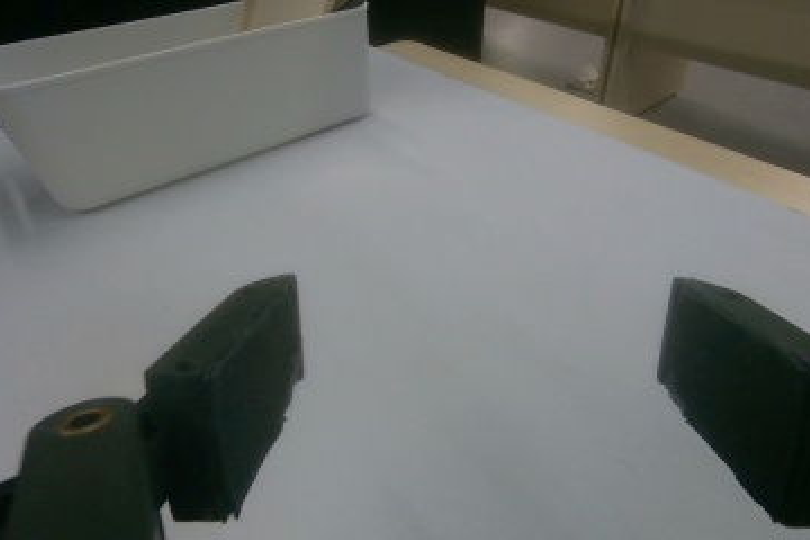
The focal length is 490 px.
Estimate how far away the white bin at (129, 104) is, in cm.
34.2
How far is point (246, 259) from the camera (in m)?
0.31
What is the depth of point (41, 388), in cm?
23.9
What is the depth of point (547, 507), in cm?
19.0
